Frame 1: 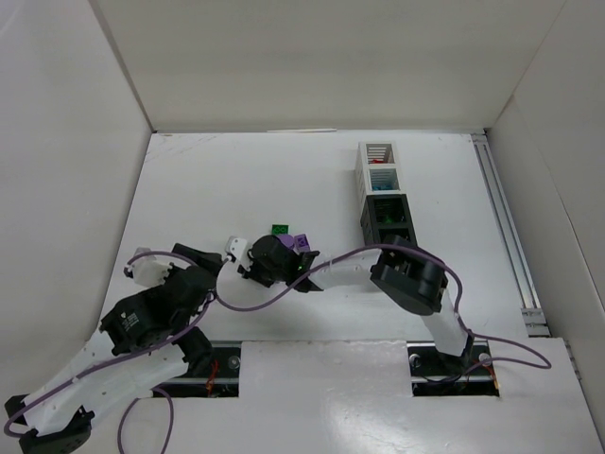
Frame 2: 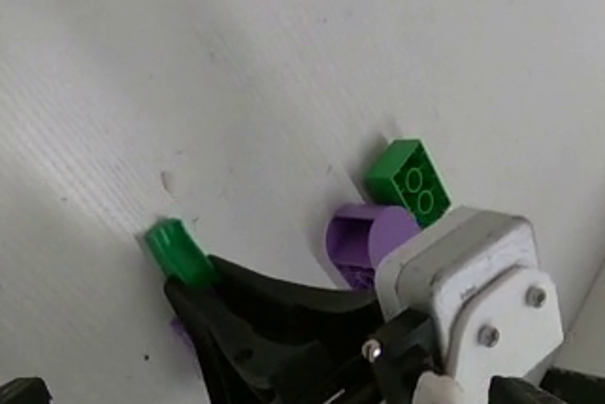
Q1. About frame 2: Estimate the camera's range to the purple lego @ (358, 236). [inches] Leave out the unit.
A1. 15.0

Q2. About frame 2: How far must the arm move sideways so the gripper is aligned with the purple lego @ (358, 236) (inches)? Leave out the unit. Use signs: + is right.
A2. 1.6

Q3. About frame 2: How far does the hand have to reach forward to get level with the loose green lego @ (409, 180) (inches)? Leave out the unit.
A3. 9.1

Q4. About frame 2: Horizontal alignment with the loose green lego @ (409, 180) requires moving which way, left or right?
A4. right

